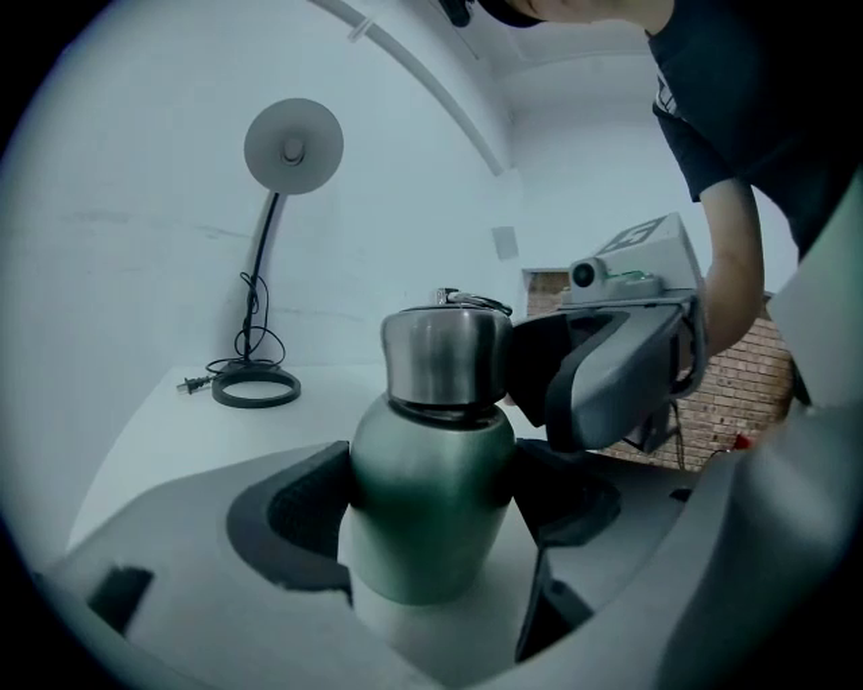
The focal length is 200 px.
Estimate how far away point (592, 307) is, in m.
0.120
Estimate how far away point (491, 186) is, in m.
1.222
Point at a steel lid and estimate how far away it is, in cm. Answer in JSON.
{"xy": [445, 357], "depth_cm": 7.3}
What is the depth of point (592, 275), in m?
0.119
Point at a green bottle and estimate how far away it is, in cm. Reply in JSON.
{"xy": [432, 499], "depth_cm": 6.8}
